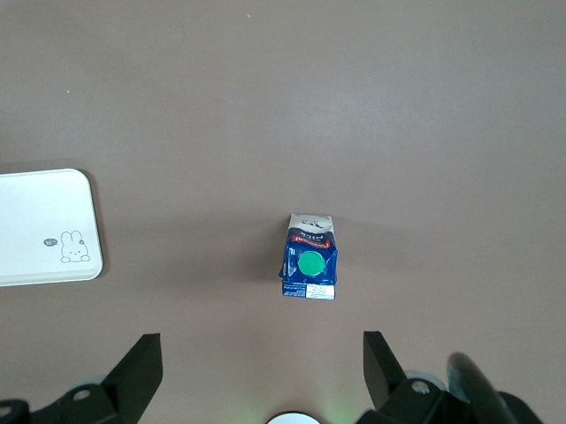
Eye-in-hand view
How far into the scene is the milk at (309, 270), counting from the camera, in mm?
roughly 450 millimetres

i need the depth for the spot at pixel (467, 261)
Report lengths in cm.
roughly 65.3 centimetres

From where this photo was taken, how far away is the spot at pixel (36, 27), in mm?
roughly 611 millimetres

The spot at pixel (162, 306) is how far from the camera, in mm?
roughly 689 millimetres

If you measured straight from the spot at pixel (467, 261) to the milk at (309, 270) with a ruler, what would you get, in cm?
roughly 37.7 centimetres

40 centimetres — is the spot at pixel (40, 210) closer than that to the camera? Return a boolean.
false

